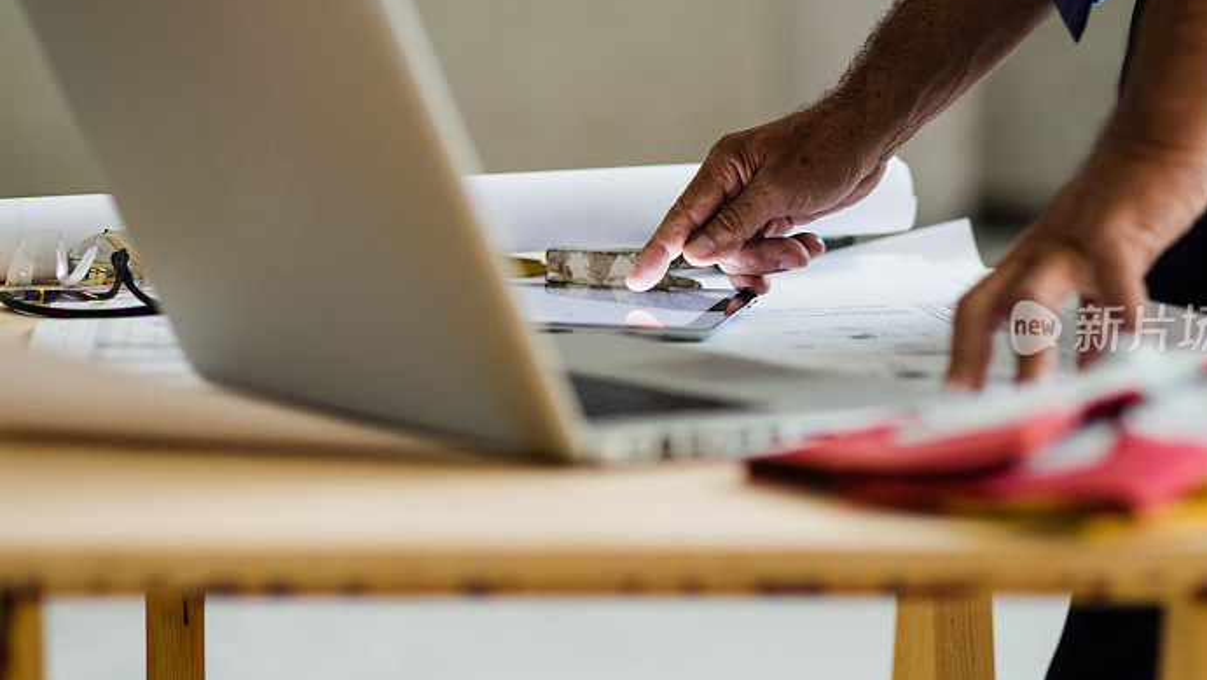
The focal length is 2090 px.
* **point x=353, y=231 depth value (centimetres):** 90.0
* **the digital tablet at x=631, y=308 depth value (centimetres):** 124.8
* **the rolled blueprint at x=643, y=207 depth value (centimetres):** 160.6
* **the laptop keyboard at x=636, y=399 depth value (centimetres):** 95.9
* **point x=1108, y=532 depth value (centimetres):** 81.1
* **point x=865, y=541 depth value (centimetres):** 81.4
